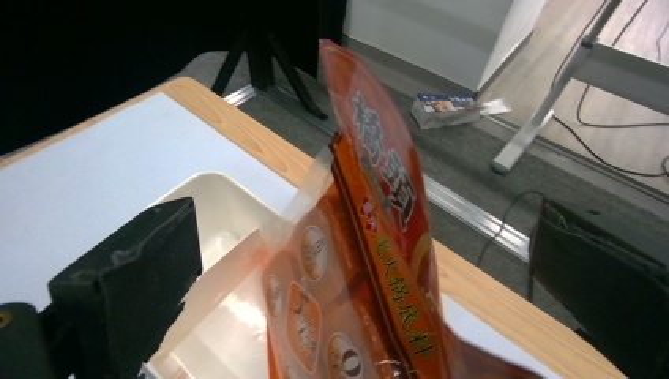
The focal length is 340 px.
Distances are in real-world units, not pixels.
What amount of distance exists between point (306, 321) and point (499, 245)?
1082mm

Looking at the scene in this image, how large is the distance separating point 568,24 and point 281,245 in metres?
2.62

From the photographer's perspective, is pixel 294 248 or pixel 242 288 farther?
pixel 242 288

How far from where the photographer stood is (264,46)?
4.736ft

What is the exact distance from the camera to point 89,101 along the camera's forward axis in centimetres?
107.1

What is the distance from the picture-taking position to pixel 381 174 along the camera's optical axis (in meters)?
0.17

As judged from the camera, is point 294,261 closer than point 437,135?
Yes

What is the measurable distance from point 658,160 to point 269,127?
64.38 inches

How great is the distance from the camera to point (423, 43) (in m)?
1.56

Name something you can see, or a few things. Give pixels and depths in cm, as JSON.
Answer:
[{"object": "packet", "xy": [371, 261], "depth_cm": 18.1}]

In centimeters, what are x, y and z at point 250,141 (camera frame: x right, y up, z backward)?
(-12.1, 6.9, -49.7)

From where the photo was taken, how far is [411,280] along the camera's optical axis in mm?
160

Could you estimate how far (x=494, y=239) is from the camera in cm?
115.6

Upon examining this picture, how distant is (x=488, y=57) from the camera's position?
1.42m

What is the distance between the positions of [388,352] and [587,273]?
115 mm

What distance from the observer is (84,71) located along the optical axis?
3.306 feet

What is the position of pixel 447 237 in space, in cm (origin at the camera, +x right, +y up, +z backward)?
(38.1, -16.3, -115.1)

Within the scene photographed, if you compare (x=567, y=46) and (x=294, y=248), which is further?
(x=567, y=46)
